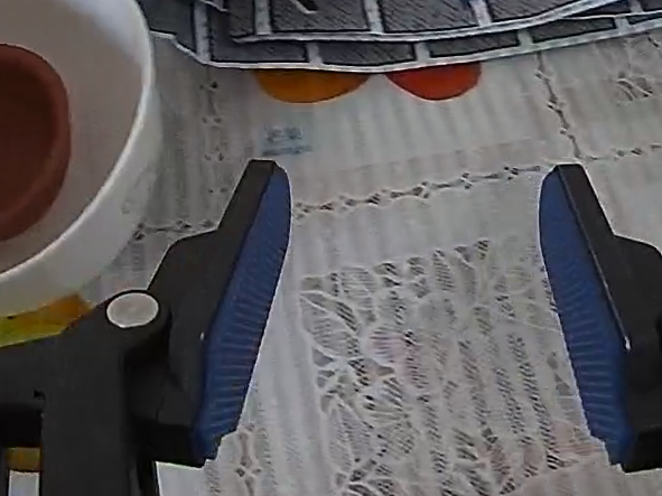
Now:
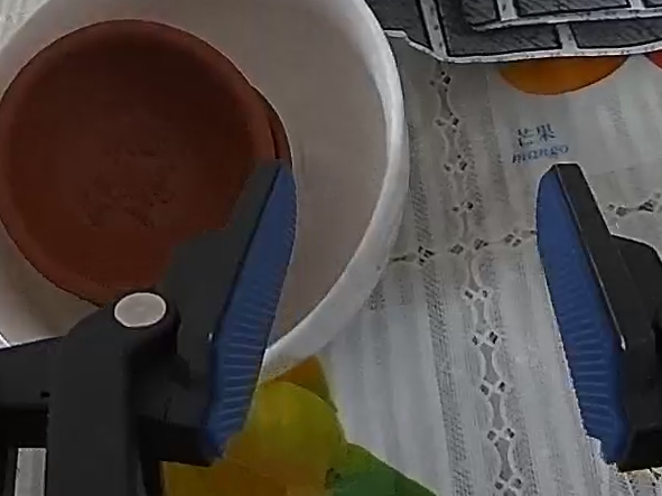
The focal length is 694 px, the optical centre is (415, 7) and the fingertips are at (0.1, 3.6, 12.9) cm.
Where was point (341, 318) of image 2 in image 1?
[78, 275]
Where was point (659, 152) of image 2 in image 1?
[389, 156]
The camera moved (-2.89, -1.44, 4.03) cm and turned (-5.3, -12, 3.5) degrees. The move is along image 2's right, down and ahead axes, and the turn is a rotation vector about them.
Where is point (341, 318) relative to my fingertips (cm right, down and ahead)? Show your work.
Same point in image 1: (78, 275)
Lens distortion: too large to triangulate
Depth by eye ≈ 12.8 cm
Right of the camera ≈ -1.5 cm
Down from the camera ≈ 6.2 cm
Offset = (right, down, depth) − fingertips = (-1.5, 6.2, 12.8) − (0.1, 3.6, 12.9) = (-1.6, 2.6, -0.1) cm
Between the fingers? no
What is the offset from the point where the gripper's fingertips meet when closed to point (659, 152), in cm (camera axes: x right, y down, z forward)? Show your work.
Same point in image 1: (389, 156)
Lens distortion: too large to triangulate
Depth by eye ≈ 19.0 cm
Right of the camera ≈ 7.1 cm
Down from the camera ≈ 4.2 cm
Offset = (right, down, depth) − fingertips = (7.1, 4.2, 19.0) − (0.1, 3.6, 12.9) = (7.0, 0.6, 6.1) cm
Between the fingers? no
